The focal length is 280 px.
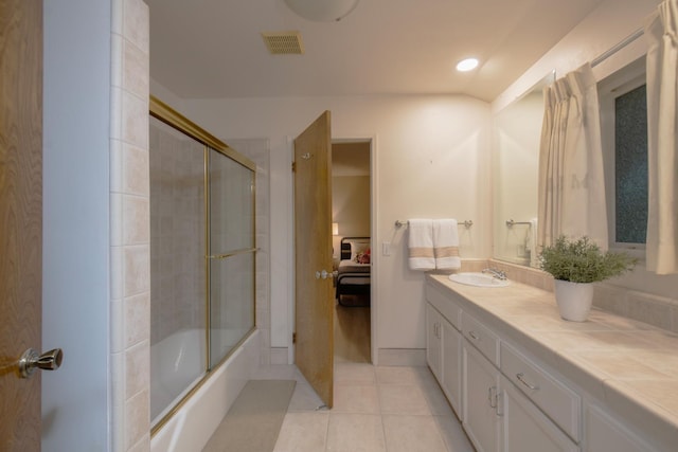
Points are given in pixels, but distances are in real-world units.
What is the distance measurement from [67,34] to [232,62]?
1361 mm

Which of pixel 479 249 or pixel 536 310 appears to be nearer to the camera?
pixel 536 310

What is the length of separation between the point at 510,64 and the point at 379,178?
4.06 feet

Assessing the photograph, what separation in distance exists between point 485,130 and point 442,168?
20.6 inches

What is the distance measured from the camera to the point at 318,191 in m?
2.06

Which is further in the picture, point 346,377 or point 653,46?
point 346,377

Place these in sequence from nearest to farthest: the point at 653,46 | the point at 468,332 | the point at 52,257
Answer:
the point at 52,257 < the point at 653,46 < the point at 468,332

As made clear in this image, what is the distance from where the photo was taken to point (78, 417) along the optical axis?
813 millimetres

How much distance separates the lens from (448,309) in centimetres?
189

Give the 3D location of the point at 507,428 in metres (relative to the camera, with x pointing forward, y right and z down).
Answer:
(1.15, 0.70, 0.84)

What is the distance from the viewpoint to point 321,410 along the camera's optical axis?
1877mm

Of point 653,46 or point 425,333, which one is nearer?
point 653,46

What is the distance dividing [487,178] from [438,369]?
166 centimetres

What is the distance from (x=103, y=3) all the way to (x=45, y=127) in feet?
1.33

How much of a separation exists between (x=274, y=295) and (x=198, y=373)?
883mm

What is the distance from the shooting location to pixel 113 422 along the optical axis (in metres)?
0.83

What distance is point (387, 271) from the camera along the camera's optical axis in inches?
97.9

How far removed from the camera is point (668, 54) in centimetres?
101

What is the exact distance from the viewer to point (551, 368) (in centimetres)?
93

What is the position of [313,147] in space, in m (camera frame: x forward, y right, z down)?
(2.14, -0.20, -0.60)

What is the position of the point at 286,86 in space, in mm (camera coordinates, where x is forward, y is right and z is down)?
(2355, -444, -1185)

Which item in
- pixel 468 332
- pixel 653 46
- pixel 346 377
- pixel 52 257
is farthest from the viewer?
pixel 346 377

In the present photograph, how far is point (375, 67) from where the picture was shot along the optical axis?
208 cm
